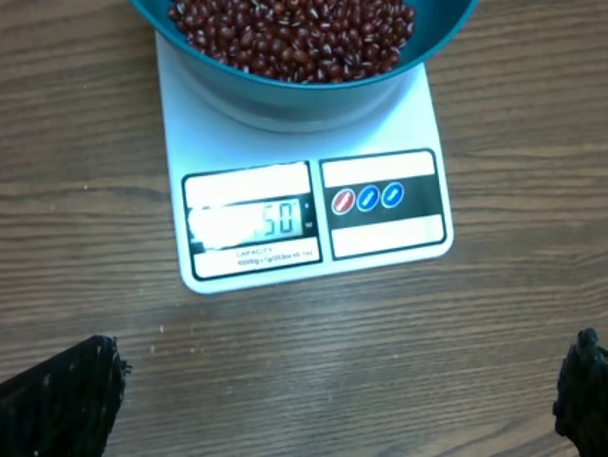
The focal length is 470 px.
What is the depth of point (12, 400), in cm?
6.6
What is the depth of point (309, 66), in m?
0.227
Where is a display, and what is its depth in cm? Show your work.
Pixel: (266, 221)
Endpoints: (191, 230), (300, 217)
Size in the image = √((300 − 191)² + (230 − 217)²) = 110 px
True size ≈ 5.7 cm
Distance = focal length × true size ÷ size in the image = 470 × 5.7 ÷ 110 = 24.4 cm
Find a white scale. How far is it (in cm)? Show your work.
Pixel: (305, 205)
Endpoints: (169, 166), (437, 130)
Size in the image = √((437 − 169)² + (166 − 130)²) = 270 px
True size ≈ 15.1 cm
Distance = focal length × true size ÷ size in the image = 470 × 15.1 ÷ 270 = 26.3 cm
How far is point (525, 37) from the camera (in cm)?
32.9
